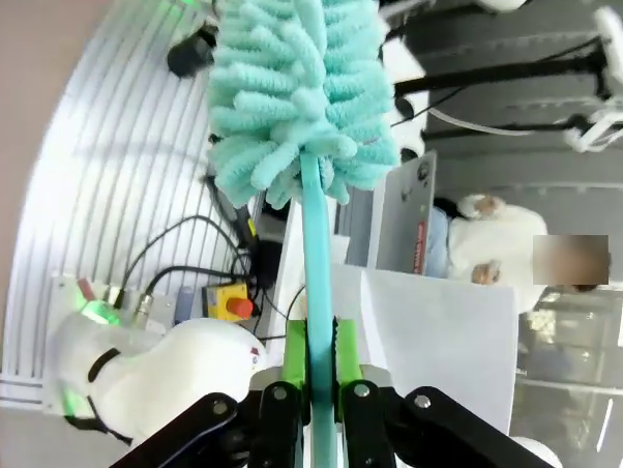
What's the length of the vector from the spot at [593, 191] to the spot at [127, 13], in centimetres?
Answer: 245.5
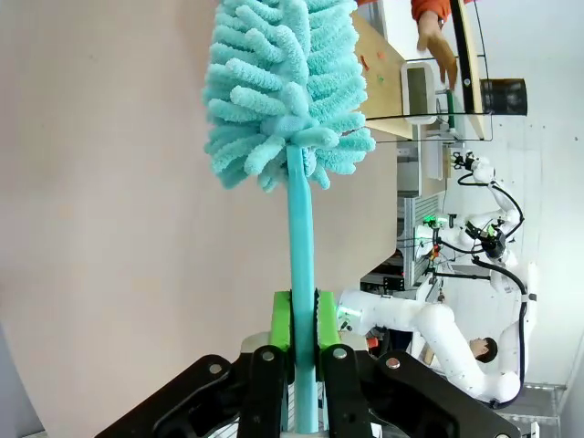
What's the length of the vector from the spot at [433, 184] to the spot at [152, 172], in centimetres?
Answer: 229.2
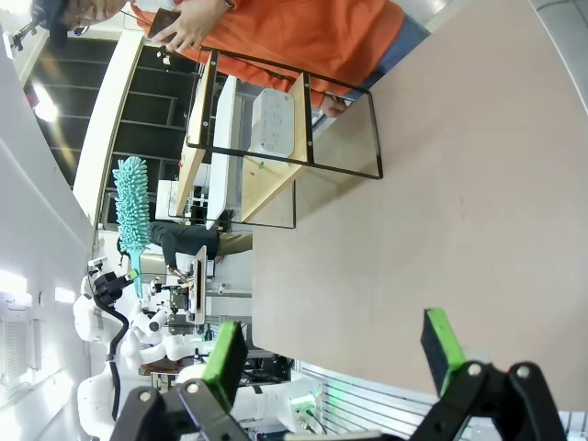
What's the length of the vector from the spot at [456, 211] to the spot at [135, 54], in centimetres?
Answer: 633.4
